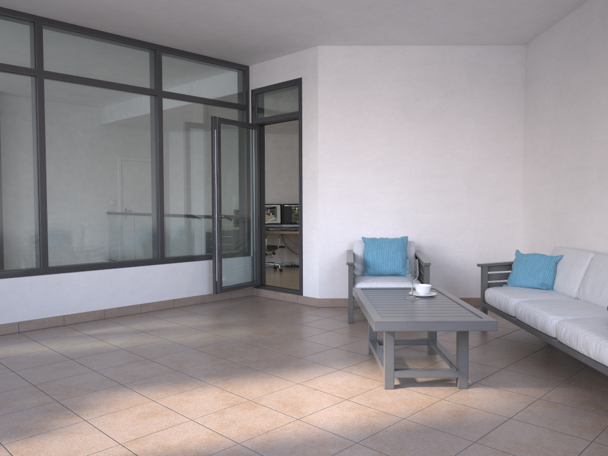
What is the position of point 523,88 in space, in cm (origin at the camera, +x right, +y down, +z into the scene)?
(243, -154, 582)

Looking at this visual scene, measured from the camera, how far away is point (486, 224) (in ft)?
19.3

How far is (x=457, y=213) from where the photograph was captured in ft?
19.3

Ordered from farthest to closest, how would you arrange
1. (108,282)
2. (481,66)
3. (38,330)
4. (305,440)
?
(481,66) > (108,282) > (38,330) > (305,440)

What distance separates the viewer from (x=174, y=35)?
544cm

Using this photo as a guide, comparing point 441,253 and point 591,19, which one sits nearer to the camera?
point 591,19

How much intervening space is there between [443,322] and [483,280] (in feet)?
6.60

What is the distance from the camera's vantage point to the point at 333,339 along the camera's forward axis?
4.49 m

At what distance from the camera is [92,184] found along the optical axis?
5.29m

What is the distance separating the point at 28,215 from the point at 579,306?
4691mm

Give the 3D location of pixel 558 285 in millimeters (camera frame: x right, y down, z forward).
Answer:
(2139, 482, 4428)

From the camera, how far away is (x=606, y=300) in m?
3.73

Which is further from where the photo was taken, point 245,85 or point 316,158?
point 245,85

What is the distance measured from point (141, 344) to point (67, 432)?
1.72 metres

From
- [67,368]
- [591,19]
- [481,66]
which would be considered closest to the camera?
[67,368]

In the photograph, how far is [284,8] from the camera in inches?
185

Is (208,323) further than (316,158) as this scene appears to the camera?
No

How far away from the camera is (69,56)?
5088mm

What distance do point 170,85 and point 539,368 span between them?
461 cm

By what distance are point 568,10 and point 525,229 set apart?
224 cm

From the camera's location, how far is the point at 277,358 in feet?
12.9

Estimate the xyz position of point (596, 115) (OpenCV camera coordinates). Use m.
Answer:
(2.46, -0.94, 4.42)

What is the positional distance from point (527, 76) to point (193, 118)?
376 centimetres
